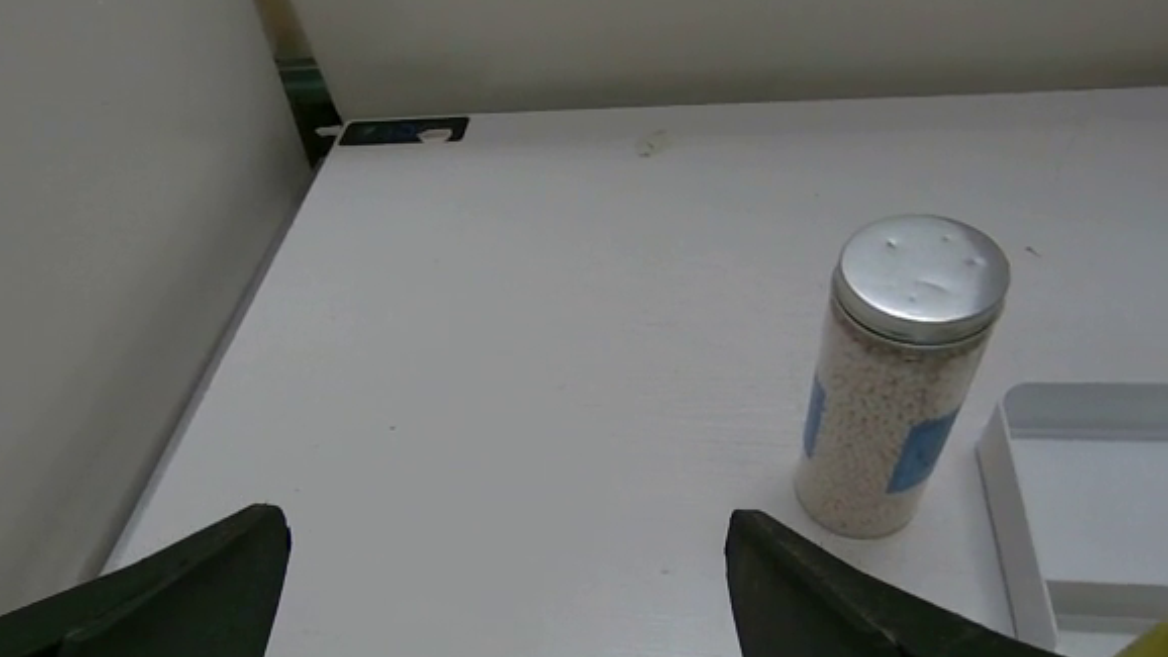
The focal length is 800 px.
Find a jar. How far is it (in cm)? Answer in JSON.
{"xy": [920, 282], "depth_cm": 27.7}
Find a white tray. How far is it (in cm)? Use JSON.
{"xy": [1086, 463], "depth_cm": 38.2}
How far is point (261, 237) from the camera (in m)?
0.648
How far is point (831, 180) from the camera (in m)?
0.539
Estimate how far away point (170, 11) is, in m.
0.527
